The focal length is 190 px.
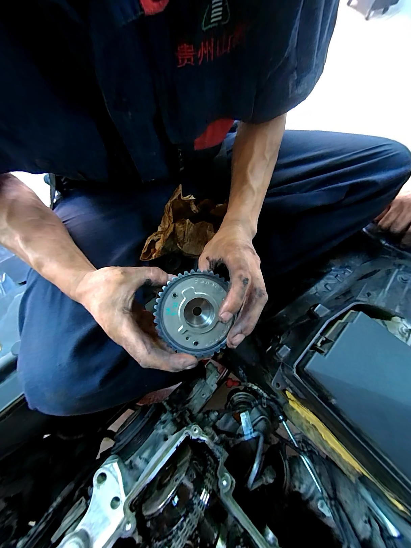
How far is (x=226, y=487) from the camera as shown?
0.868ft

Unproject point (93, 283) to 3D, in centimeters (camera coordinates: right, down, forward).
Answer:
(-12.8, 1.1, 21.5)

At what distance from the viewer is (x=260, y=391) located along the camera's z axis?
67.9 centimetres

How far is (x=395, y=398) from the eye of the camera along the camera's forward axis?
0.22 metres

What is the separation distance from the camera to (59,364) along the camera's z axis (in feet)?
0.74

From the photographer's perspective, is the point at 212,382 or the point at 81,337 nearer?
the point at 81,337

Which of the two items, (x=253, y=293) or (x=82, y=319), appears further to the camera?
(x=82, y=319)

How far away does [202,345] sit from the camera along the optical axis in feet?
0.67

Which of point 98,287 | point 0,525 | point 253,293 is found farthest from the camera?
point 0,525

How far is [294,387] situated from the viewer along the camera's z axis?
244mm

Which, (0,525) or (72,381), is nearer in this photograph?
(72,381)

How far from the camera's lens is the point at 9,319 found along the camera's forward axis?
34.4 centimetres

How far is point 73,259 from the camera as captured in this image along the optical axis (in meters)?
0.25

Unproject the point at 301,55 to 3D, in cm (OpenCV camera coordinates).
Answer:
(10.7, -24.3, 21.1)

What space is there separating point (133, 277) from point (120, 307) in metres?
0.03

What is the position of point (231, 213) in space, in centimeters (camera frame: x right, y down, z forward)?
(3.8, -9.0, 28.0)

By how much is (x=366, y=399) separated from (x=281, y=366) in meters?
0.10

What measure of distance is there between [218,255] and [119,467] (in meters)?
0.32

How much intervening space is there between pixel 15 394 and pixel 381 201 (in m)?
0.66

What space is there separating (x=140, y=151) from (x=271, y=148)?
0.20 metres

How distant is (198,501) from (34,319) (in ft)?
0.98

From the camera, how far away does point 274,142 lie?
0.983ft

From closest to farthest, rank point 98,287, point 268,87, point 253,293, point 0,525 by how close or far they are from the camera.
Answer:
1. point 253,293
2. point 98,287
3. point 268,87
4. point 0,525
